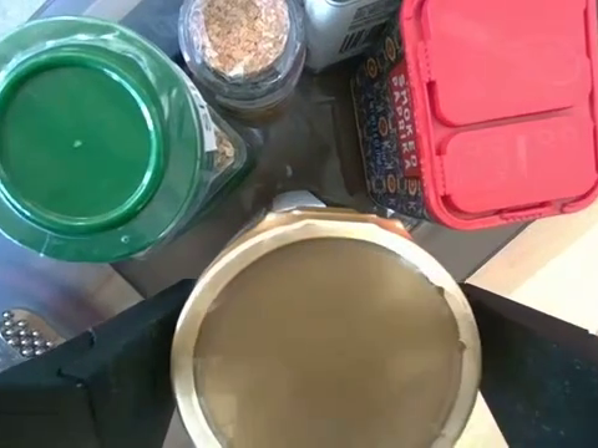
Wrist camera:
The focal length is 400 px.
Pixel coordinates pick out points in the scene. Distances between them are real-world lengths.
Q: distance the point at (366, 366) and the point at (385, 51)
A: 9 cm
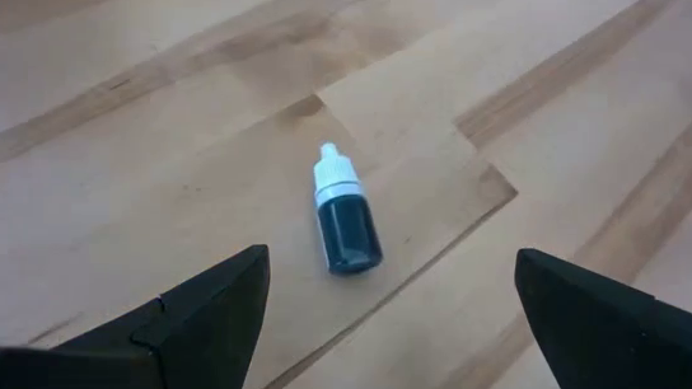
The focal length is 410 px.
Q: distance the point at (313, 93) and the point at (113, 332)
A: 13 cm
